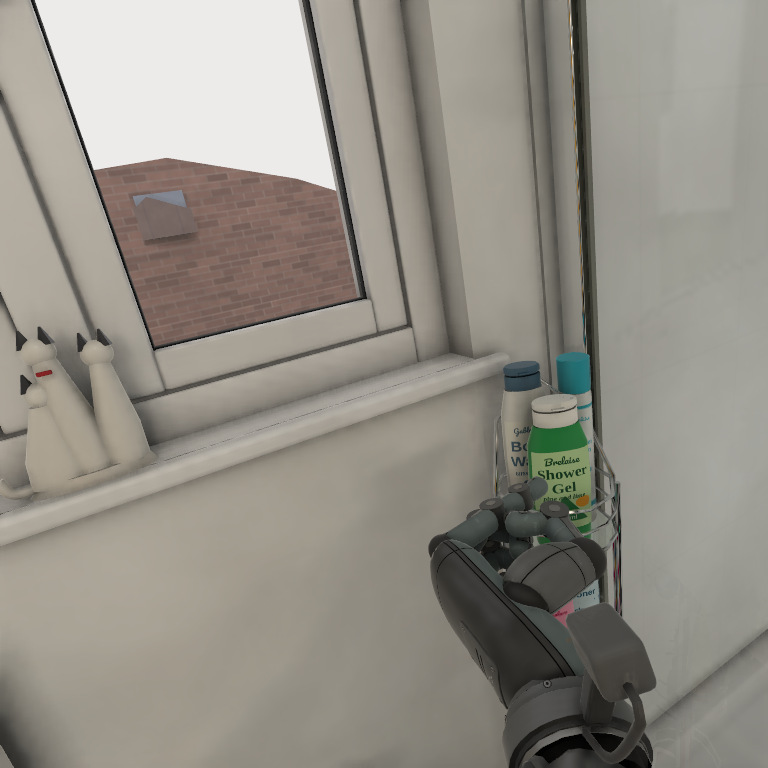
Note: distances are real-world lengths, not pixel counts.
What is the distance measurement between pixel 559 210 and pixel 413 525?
44.9 centimetres

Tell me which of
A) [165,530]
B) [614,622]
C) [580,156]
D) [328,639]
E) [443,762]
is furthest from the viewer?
[443,762]

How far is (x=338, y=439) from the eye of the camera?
20.68 inches

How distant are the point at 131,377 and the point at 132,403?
28 millimetres

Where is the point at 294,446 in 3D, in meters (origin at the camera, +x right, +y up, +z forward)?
(-0.100, -0.070, 0.504)

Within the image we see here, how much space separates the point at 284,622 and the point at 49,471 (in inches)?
12.24

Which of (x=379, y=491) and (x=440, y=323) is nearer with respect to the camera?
(x=379, y=491)

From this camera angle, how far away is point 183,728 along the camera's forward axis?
51.9 cm

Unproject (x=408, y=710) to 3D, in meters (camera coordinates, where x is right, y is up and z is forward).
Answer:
(0.036, -0.482, 0.664)

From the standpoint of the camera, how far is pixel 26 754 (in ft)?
1.48

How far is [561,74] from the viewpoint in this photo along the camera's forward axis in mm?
515

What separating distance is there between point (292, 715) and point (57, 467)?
430 millimetres

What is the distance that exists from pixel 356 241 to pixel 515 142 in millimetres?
224

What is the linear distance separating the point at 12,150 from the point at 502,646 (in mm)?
542

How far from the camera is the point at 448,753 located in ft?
2.37

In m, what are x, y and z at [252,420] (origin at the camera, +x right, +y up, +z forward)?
(-0.149, -0.041, 0.510)

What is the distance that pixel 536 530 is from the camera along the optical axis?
0.32m

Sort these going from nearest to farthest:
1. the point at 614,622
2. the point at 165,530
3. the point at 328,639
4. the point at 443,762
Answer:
the point at 614,622 < the point at 165,530 < the point at 328,639 < the point at 443,762

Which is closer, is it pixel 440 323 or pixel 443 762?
pixel 440 323

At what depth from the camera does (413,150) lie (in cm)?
54.6

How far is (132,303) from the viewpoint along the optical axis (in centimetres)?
46.3

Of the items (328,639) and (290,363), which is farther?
(328,639)

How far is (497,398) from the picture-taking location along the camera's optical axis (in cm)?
61.3
